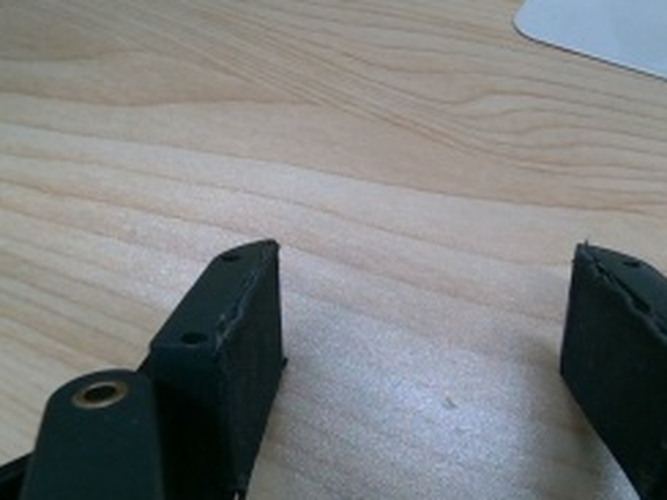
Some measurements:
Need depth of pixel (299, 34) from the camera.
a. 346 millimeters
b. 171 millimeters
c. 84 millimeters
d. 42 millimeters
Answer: b
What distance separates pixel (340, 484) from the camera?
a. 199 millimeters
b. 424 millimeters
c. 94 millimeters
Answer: c
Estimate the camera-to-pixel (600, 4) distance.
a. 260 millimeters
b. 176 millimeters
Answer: b
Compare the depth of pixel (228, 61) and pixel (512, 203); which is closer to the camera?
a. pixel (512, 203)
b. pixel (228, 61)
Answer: a
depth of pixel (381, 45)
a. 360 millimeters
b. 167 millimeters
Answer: b
